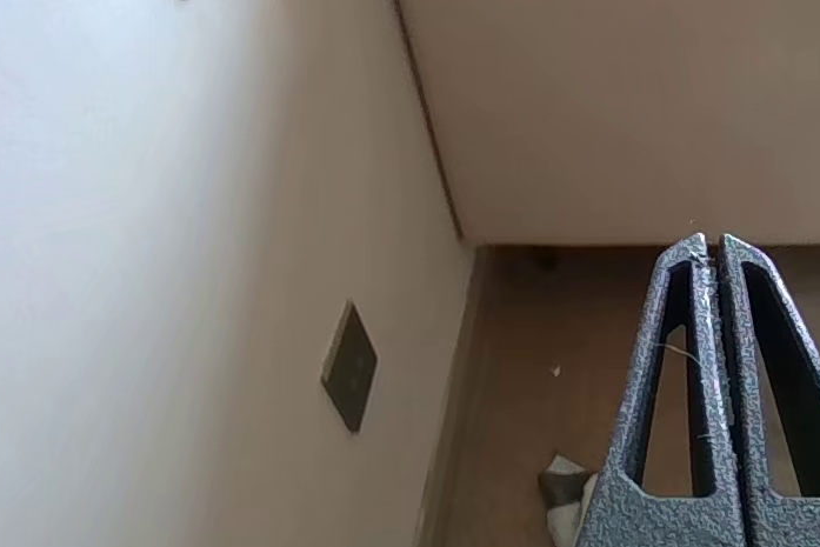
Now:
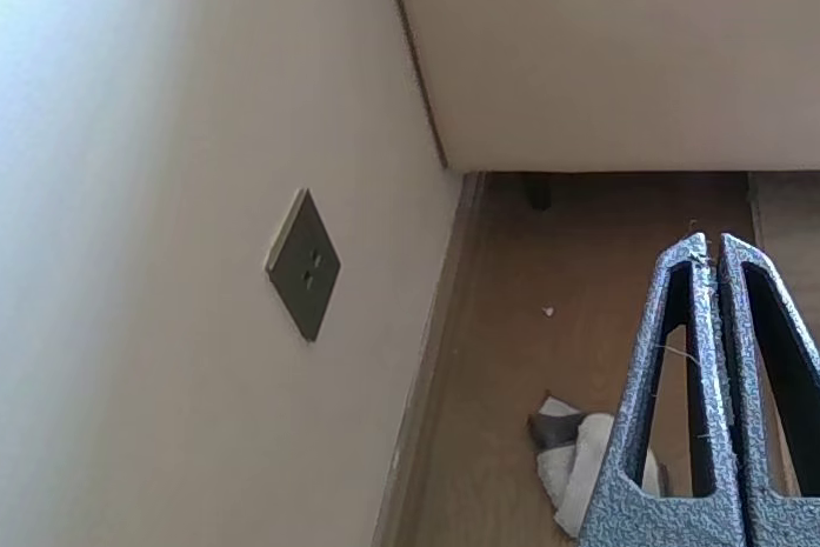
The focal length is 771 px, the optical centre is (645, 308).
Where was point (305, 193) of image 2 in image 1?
[351, 306]
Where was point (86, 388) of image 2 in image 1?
[200, 518]
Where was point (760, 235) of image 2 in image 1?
hidden
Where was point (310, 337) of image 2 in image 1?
[354, 429]
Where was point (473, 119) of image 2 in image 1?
[488, 202]
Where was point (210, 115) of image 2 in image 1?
[282, 267]
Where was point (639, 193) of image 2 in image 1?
[639, 255]
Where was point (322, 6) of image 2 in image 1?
[364, 137]
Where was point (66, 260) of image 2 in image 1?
[188, 420]
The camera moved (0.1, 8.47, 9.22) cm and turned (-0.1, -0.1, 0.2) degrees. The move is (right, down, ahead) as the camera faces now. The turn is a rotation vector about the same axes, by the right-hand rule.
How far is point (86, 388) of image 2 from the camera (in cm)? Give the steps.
Match in image 1: (200, 518)
Lens distortion: small
Corrected for the turn = (200, 518) rotated by (0.1, 0.1, -0.2) degrees = (203, 518)
Disparity in y = 518 - 388 = 130 px
Pixels from centre = 518 - 308 = 210 px
Depth = (focal length * move down - pixels from centre * move ahead) / disparity = (771 * 8.47 - 210 * 9.22) / 130 = (6530.37 - 1936.2) / 130 = 4594.17 / 130 = 35.3 cm
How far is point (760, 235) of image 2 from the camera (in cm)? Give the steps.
Match in image 1: hidden, so can't triangulate
Depth by eye ≈ 107.1 cm
